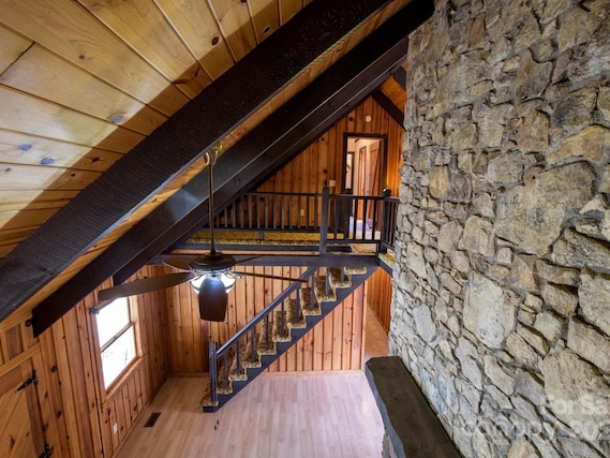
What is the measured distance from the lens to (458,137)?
1.65 m

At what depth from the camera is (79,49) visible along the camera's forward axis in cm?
84

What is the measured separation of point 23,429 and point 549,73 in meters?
4.46

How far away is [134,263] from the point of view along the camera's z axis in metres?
3.91

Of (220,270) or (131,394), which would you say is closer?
(220,270)

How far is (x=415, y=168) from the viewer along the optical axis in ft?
7.10

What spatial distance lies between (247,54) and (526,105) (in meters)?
1.19

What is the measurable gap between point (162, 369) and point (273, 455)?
269 cm

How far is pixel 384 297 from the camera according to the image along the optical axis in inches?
306

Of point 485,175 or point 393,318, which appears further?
point 393,318

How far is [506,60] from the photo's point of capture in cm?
130

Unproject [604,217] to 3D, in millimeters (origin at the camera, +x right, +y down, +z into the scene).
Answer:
(915, -36, 897)

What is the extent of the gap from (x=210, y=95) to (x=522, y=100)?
132 centimetres

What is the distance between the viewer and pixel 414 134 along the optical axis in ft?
7.24

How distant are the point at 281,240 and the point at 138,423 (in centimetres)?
360

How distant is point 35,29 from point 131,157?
0.68 meters

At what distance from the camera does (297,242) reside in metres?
4.93

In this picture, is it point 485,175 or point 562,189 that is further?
point 485,175

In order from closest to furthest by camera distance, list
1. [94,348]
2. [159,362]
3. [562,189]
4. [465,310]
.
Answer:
[562,189] < [465,310] < [94,348] < [159,362]

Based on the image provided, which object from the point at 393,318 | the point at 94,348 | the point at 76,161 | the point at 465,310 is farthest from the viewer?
the point at 94,348

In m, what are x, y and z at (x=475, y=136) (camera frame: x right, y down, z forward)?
(0.87, -0.47, 1.50)

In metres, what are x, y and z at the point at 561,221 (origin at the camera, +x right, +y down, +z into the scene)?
(0.90, -0.03, 1.03)

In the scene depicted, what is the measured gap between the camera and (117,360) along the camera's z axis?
4350 mm
